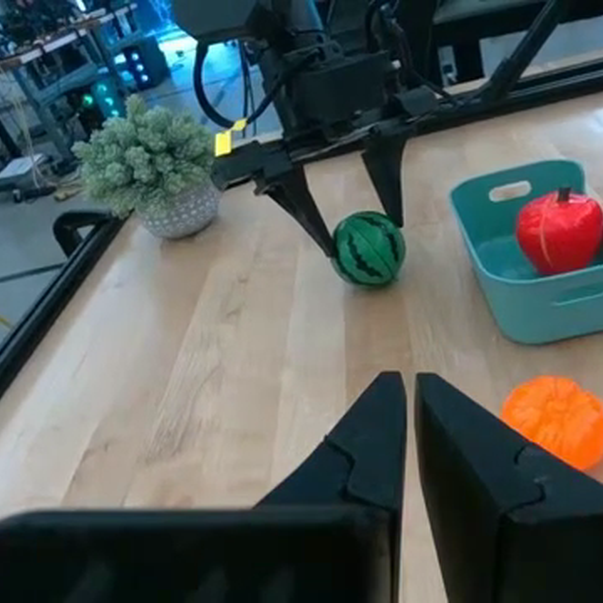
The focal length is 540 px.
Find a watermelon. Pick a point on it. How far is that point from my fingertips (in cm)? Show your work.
Where the fingertips would meet: at (413, 401), depth ~ 11.0 cm
Watermelon: at (367, 250), depth ~ 41.6 cm
Forward = object depth - fingertip depth = 41.6 - 11.0 = 30.6 cm
Right of the fingertips ~ -0.6 cm
Down from the fingertips ~ -6.2 cm
Straight-line distance = sqrt(forward**2 + right**2 + down**2) = sqrt(30.6**2 + (-0.6)**2 + (-6.2)**2) = 31.2 cm
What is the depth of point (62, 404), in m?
0.427
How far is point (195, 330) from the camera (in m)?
0.466
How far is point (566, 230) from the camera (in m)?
0.362
